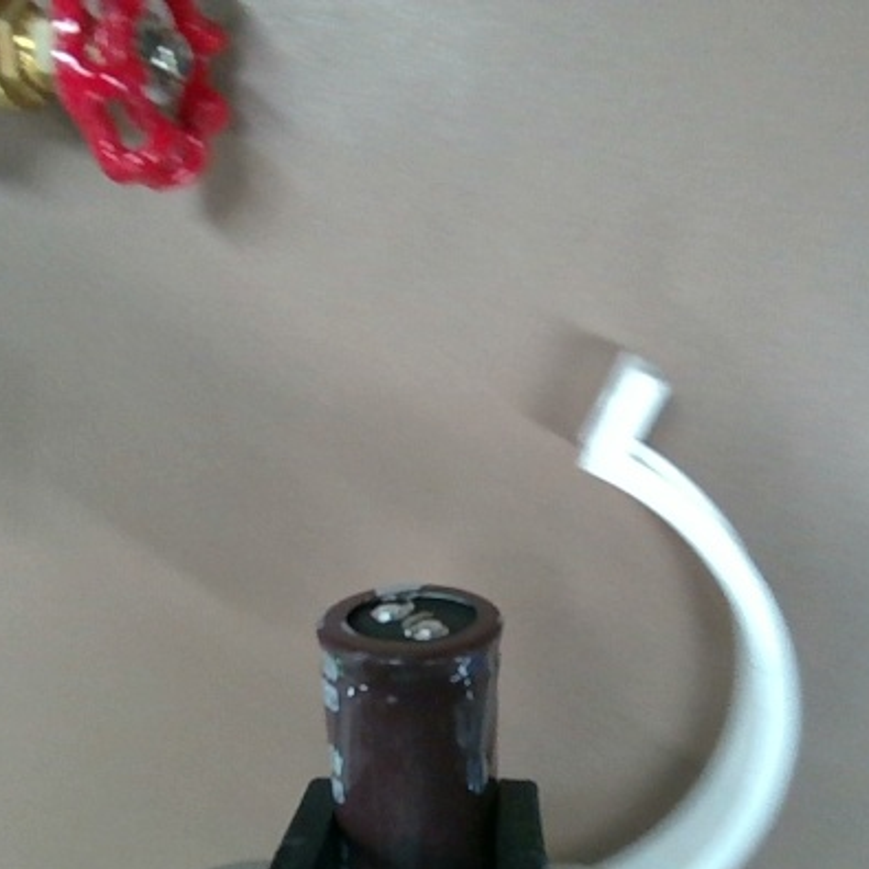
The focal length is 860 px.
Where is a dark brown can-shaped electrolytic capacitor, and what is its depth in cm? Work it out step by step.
Location: (410, 650)
Edge pixels: (333, 783), (493, 783)
Size in the image = 493 - 333 = 160 px
True size ≈ 2.7 cm
Depth = focal length × true size / size in the image = 860 × 2.7 / 160 = 14.5 cm
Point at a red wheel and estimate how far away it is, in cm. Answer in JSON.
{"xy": [111, 53], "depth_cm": 15.7}
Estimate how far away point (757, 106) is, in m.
0.190
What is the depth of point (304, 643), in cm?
24.4
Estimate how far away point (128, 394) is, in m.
0.224
